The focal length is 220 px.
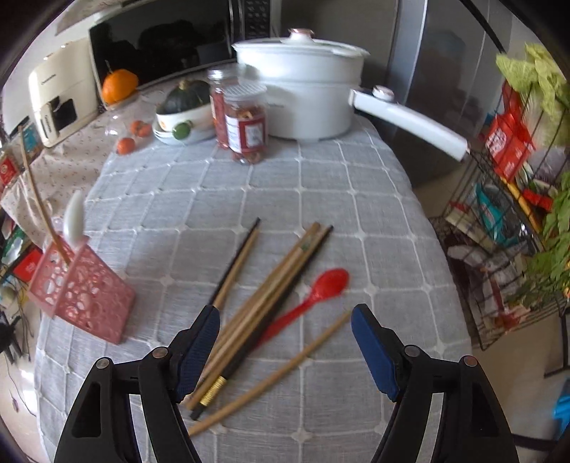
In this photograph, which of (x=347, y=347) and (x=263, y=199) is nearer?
(x=347, y=347)

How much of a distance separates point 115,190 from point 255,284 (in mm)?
315

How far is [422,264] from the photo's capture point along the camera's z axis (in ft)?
0.752

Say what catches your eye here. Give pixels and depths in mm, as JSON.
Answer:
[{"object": "grey checked counter", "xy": [320, 199], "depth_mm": 280}, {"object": "red plastic spoon", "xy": [314, 291], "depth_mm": 211}]

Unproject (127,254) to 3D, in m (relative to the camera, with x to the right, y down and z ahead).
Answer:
(-0.205, 0.004, 0.229)

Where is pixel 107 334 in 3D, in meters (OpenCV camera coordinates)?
(-0.179, 0.083, 0.152)

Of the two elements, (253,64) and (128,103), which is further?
(128,103)

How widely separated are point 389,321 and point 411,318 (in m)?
0.026

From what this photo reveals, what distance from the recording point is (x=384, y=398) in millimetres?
152

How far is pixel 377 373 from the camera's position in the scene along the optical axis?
7.4cm

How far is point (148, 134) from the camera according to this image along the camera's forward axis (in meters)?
0.380

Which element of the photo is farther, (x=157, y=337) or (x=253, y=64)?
(x=253, y=64)

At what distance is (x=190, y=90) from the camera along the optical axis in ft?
0.966

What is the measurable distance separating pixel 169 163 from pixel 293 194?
232mm

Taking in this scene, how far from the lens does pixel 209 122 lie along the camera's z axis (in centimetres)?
31.9

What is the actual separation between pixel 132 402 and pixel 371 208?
1.194ft

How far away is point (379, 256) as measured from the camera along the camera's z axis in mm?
236

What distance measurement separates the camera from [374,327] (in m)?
0.088
